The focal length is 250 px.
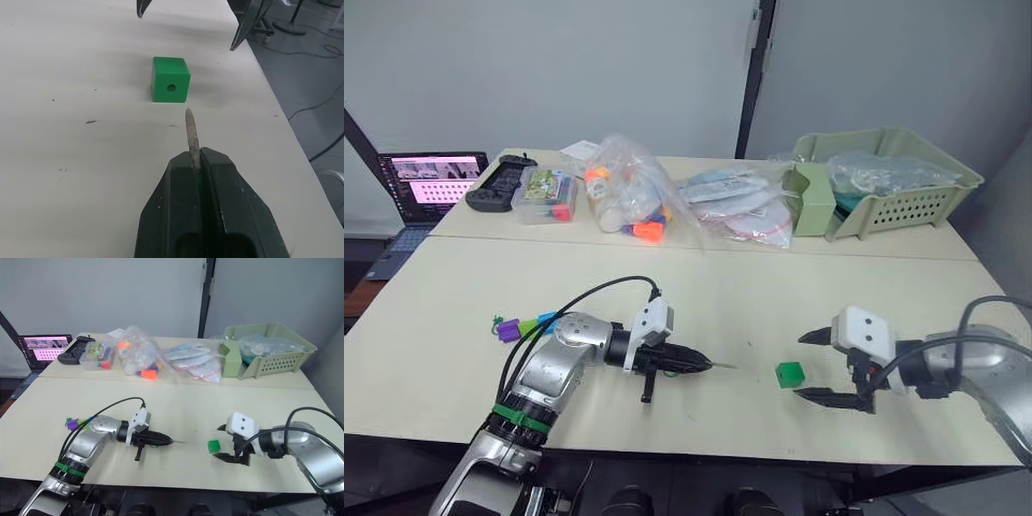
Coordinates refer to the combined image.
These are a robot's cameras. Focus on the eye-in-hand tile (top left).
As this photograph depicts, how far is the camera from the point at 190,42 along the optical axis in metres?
0.316

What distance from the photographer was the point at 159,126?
0.625ft

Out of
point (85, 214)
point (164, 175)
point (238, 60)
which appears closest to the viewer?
point (164, 175)

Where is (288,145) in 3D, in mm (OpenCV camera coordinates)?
(93, 13, 194)

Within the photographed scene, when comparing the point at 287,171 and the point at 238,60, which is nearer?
the point at 287,171

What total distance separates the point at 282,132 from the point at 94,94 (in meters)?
0.161

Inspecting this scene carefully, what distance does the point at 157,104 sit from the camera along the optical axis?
21.1 cm

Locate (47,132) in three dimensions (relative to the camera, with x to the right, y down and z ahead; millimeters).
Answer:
(-86, 2, 170)

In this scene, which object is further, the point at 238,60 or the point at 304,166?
the point at 238,60

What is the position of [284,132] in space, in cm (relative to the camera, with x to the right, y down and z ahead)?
(9.5, 0.3, 20.6)

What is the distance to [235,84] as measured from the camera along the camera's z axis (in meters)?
0.253

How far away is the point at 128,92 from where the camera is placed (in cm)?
21.9

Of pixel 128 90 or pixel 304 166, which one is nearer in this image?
pixel 304 166

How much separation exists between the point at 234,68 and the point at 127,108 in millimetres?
142

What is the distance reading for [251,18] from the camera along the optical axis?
0.170 m

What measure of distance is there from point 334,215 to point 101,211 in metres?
0.141

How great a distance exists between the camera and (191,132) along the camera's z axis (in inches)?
4.32

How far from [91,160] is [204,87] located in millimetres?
132

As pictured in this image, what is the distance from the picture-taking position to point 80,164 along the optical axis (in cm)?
15.3

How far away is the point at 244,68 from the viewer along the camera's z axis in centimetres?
28.2

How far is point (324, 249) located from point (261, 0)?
15.9cm

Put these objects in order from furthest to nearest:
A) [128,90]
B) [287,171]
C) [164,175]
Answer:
[128,90] → [287,171] → [164,175]

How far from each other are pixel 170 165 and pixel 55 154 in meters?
0.106
